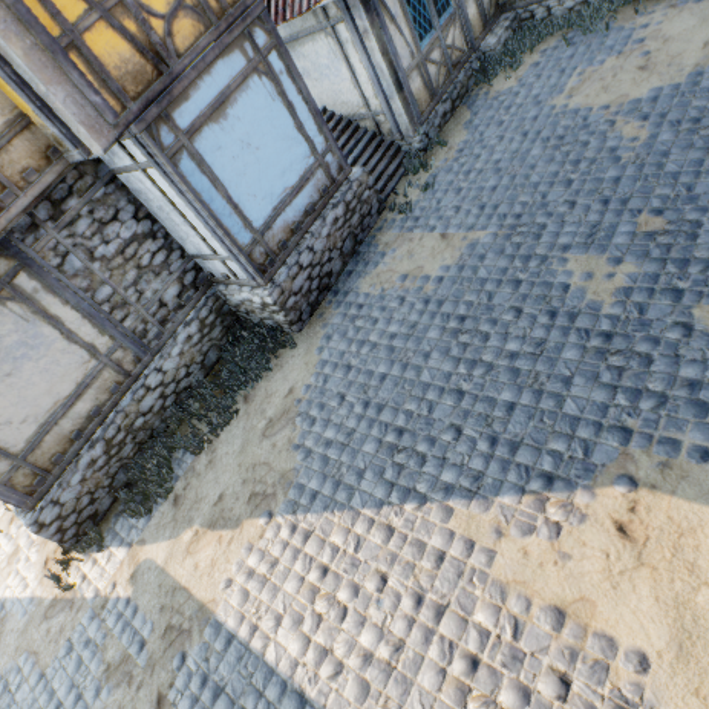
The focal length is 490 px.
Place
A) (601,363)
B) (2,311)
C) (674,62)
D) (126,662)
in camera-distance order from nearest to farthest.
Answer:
(601,363) < (126,662) < (2,311) < (674,62)

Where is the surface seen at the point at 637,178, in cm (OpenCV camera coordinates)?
(419, -257, 742)

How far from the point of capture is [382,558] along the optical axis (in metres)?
5.55

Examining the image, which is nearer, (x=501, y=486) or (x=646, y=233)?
(x=501, y=486)

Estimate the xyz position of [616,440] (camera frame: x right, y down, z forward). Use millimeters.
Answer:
(2791, 930, 5175)

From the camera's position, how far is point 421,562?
531cm

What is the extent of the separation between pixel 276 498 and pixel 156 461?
275 cm

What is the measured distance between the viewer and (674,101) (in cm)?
809

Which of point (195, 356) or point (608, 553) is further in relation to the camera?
point (195, 356)

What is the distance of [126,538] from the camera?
305 inches

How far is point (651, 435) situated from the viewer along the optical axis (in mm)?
5043

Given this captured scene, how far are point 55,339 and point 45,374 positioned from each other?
568 mm

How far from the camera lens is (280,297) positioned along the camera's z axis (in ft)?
27.8

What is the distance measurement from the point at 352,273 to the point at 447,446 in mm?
4370

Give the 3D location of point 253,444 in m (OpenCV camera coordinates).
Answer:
(-1.60, 1.46, 7.71)

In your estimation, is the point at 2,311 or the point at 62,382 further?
the point at 62,382

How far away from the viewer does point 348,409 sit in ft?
23.8

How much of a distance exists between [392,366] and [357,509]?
2234 mm

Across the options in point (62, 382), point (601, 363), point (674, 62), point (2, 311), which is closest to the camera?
point (601, 363)

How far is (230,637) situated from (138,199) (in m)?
6.82

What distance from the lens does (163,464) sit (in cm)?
832

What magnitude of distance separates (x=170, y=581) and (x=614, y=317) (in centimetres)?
693

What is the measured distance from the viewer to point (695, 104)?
7817mm
